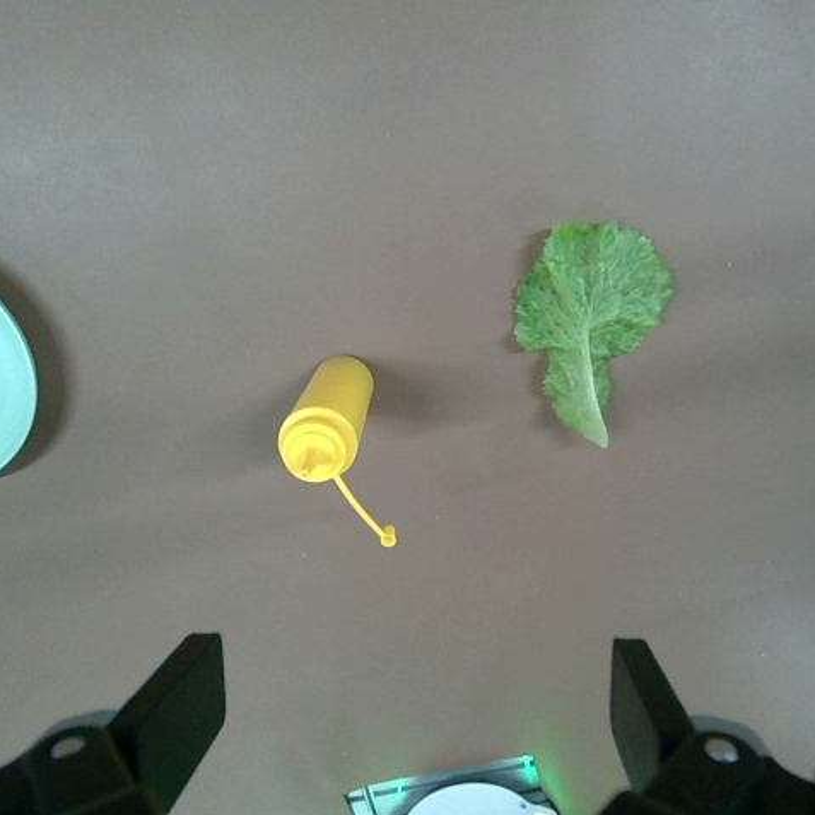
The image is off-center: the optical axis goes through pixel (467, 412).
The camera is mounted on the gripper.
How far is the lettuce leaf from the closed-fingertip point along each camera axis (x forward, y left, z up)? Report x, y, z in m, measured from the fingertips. (0.334, -0.106, 0.151)
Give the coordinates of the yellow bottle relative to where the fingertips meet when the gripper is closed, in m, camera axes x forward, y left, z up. (0.223, 0.073, 0.052)
